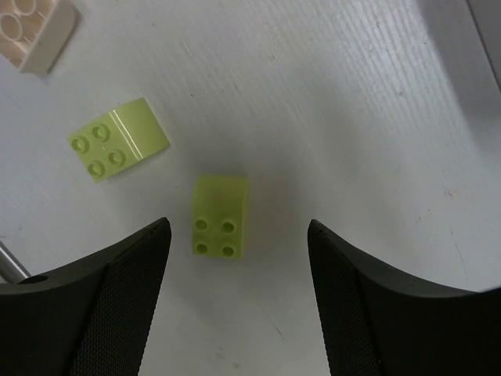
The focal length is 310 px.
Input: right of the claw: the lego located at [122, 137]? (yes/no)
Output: No.
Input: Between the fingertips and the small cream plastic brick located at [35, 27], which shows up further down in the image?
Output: The fingertips.
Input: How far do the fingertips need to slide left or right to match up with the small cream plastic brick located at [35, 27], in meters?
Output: Left 0.105 m.
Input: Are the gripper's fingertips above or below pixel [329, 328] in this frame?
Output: Above.
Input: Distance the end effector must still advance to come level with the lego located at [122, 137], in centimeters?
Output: 5.1 cm.
